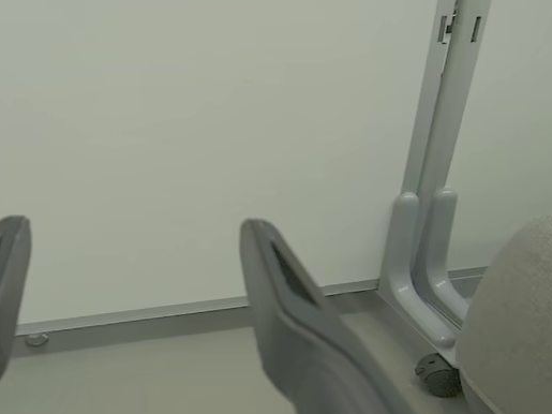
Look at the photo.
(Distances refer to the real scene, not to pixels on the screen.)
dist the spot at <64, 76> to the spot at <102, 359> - 17 in
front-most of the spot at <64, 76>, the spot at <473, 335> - the spot at <64, 76>
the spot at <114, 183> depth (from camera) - 27 in
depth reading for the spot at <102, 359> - 30 in
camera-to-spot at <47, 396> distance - 27 in
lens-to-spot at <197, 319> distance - 35 in
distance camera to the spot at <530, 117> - 36 in
